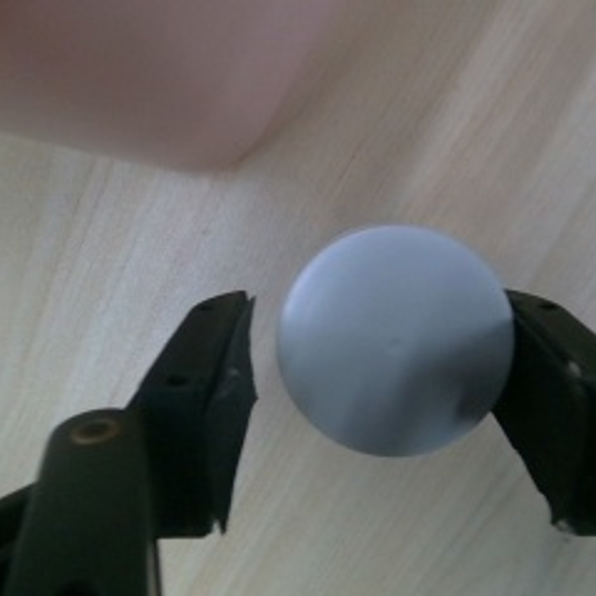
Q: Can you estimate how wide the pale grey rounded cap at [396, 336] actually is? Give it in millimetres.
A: About 39 mm
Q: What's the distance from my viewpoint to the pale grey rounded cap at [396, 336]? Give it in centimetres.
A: About 8.9 cm
